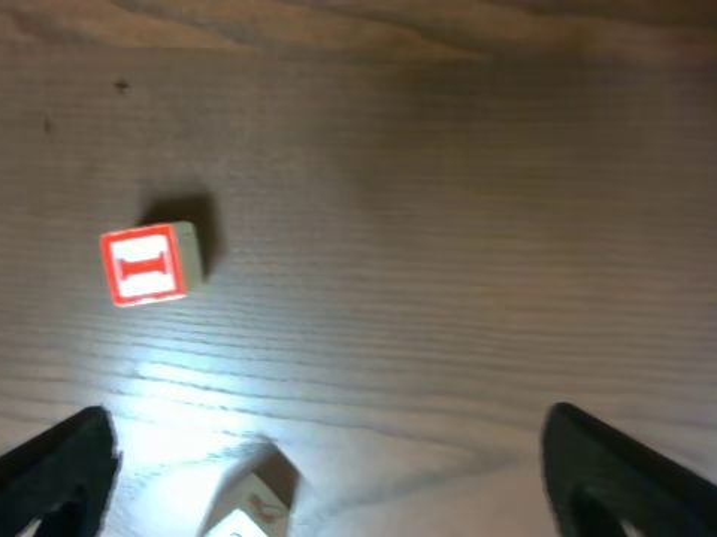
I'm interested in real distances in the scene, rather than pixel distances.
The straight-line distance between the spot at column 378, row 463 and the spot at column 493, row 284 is 10.1cm.
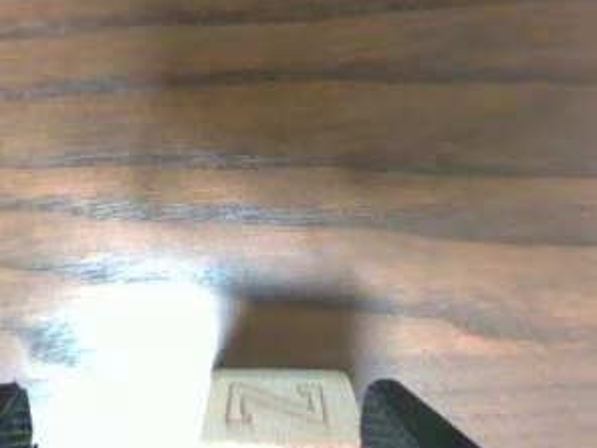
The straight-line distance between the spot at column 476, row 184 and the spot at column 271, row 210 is 4.1cm.
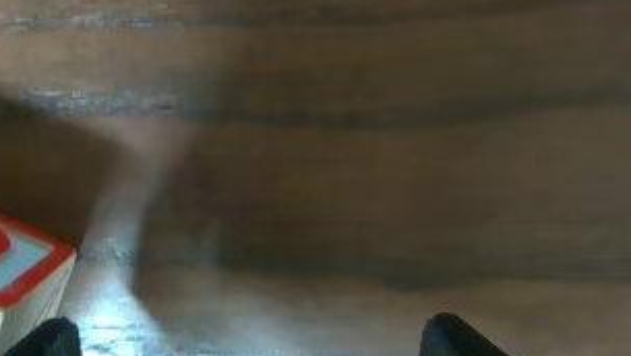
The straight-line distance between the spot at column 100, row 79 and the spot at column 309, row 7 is 3.6cm.
